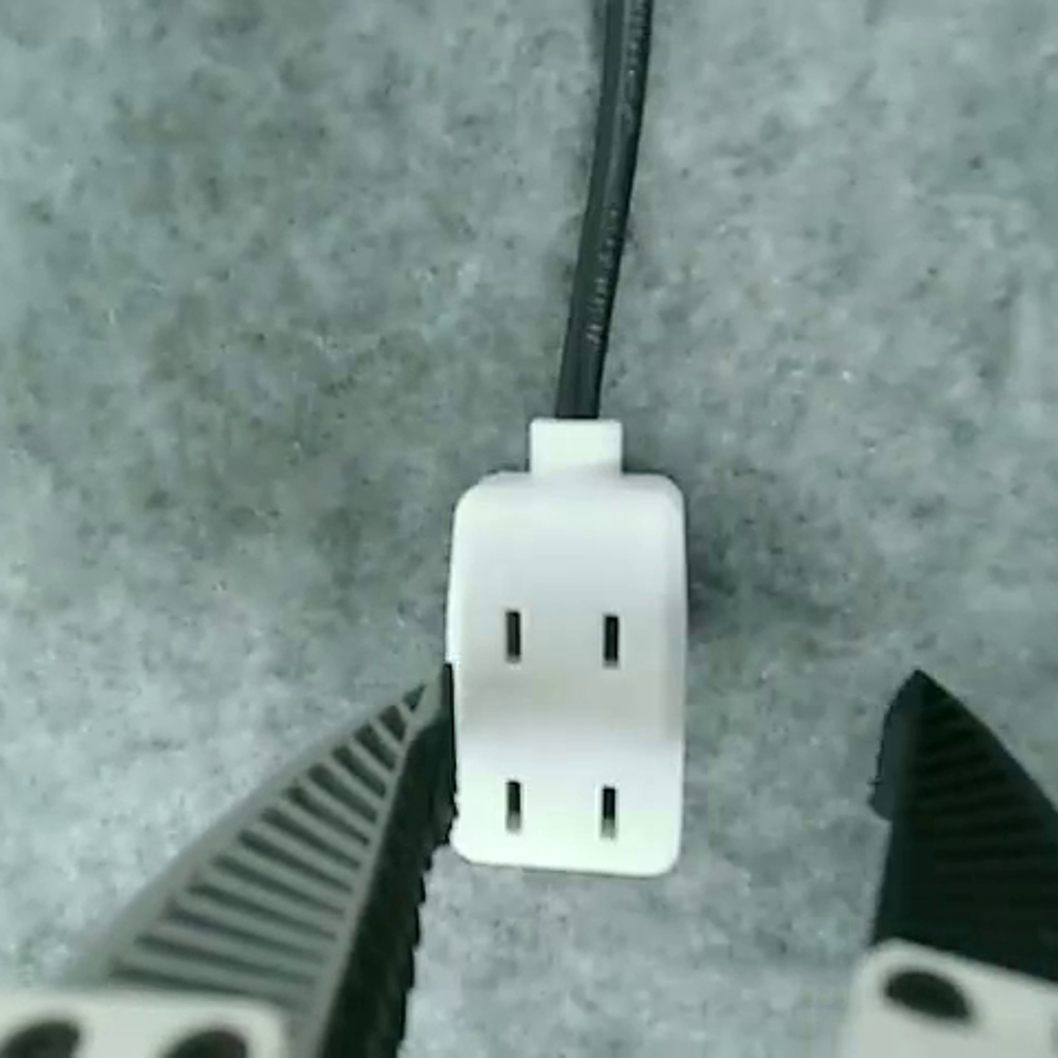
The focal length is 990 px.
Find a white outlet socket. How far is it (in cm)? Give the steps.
Location: (567, 673)
Opposite edges: (566, 419), (566, 869)
Apparent size = 869 − 419 = 450 px
True size ≈ 5.8 cm
Depth = focal length × true size / apparent size = 990 × 5.8 / 450 = 12.8 cm
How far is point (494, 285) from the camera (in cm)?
13.1
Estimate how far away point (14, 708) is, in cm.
16.1
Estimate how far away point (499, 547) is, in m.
0.12
